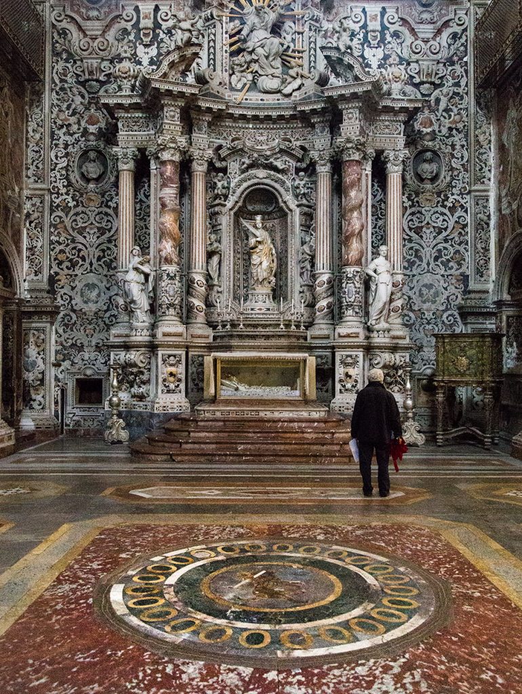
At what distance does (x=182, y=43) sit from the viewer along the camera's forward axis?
1209cm

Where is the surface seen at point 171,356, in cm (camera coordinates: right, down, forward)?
(-178, 18, 1191)

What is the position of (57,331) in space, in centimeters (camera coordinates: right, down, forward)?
(-448, -34, 1323)

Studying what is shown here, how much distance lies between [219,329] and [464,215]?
5.99m

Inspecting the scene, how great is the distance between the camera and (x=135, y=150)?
41.3 feet

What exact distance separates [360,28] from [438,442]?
9366mm

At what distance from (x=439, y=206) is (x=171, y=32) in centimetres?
714

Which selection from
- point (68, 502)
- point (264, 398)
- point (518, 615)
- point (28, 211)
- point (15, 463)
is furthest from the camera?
point (28, 211)

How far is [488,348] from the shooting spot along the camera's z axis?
36.8ft

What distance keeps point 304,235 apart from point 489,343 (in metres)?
4.56

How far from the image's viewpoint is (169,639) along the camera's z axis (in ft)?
10.3

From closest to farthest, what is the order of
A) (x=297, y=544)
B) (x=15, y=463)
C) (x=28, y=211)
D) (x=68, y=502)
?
(x=297, y=544), (x=68, y=502), (x=15, y=463), (x=28, y=211)

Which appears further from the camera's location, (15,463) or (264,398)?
(264,398)

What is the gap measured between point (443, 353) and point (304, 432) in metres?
3.41

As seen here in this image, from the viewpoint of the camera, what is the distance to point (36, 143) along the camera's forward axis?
1327 cm

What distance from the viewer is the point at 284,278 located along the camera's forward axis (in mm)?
13461

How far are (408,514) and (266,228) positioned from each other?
352 inches

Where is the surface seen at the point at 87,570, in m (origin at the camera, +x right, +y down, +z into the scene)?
(-1.24, 1.59, 4.28)

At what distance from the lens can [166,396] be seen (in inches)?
464

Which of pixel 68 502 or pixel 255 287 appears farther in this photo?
pixel 255 287

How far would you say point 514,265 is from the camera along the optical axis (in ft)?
40.6

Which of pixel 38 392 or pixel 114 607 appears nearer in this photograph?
pixel 114 607

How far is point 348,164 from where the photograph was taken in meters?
12.4
